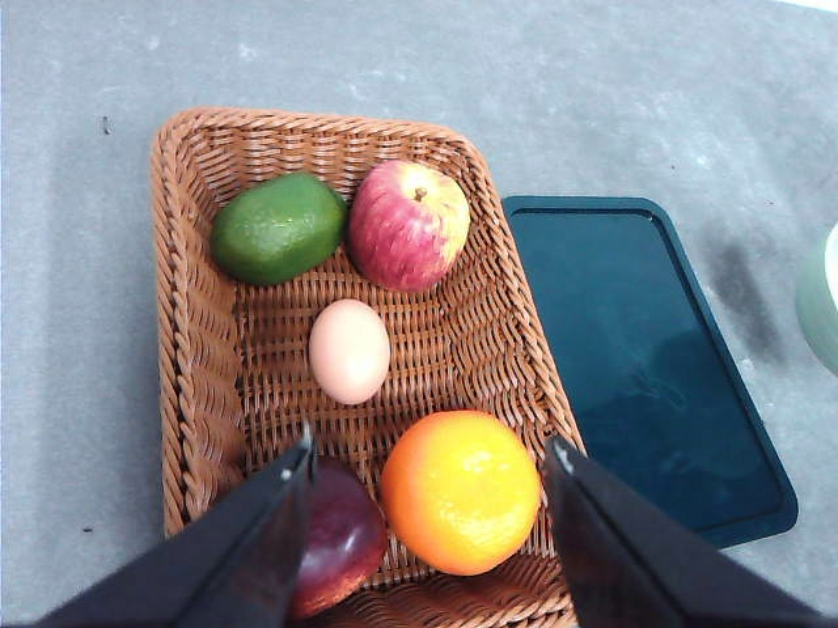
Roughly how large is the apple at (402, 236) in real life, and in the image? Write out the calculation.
Physical size ≈ 7.5 cm
Edges: (380, 284), (433, 170)
Apparent size = √((433 - 380)² + (284 - 170)²) = 126 px
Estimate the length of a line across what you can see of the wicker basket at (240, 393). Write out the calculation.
Physical size ≈ 22.4 cm
Edges: (296, 114), (374, 491)
Apparent size = √((374 - 296)² + (491 - 114)²) = 385 px
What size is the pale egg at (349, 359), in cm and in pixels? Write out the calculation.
Physical size ≈ 5.7 cm
Edges: (349, 300), (349, 403)
Apparent size = 403 - 300 = 103 px
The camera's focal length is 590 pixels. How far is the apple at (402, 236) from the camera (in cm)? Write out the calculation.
Depth = focal length · physical size / apparent size = 590 · 7.5 / 126 = 35.1 cm
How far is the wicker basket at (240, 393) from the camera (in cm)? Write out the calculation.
Depth = focal length · physical size / apparent size = 590 · 22.4 / 385 = 34.3 cm
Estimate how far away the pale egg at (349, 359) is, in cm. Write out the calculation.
Depth = focal length · physical size / apparent size = 590 · 5.7 / 103 = 32.7 cm
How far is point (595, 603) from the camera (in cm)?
9.7
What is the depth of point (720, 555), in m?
0.082
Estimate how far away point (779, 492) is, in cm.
41.2
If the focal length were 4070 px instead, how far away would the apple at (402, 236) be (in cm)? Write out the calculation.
Depth = focal length · physical size / apparent size = 4070 · 7.5 / 126 = 242.3 cm
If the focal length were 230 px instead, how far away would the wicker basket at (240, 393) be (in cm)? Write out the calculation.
Depth = focal length · physical size / apparent size = 230 · 22.4 / 385 = 13.4 cm
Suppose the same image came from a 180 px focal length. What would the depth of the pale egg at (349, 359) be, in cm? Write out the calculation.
Depth = focal length · physical size / apparent size = 180 · 5.7 / 103 = 10.0 cm
